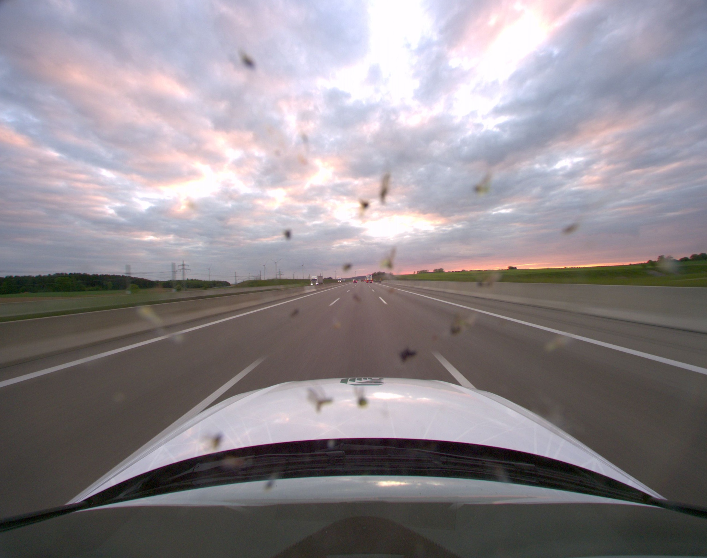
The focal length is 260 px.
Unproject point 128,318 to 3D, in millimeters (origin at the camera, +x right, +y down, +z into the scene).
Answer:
(-6834, 1218, 7851)

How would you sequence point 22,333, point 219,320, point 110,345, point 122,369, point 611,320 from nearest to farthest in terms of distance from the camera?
point 122,369
point 22,333
point 110,345
point 611,320
point 219,320

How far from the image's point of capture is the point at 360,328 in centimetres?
833

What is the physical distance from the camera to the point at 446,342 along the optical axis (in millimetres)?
6366

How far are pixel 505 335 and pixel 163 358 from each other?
8.01 meters

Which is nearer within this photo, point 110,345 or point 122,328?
point 110,345

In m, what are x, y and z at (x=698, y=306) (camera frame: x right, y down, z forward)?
(9.12, 0.76, 7.10)

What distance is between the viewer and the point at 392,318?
10.5 meters

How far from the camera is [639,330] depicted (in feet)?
23.9

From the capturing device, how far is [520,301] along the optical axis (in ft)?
48.6

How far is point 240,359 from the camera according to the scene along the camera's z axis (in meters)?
5.26

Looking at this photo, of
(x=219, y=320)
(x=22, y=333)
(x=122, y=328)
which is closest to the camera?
(x=22, y=333)

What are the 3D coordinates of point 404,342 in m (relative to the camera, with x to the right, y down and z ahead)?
(1.13, 1.57, 6.47)

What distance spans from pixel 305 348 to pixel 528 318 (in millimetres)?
8307

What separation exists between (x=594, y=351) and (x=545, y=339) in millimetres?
1097

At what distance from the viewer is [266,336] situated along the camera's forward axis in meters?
7.60

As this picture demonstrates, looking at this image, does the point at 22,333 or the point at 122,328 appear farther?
the point at 122,328

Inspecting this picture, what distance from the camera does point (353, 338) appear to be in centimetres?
695

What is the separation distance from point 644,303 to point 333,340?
9.93m

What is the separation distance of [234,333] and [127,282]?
85611 millimetres

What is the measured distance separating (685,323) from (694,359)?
3919 mm

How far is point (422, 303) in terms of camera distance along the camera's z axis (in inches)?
633

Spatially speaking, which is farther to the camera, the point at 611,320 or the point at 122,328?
the point at 611,320
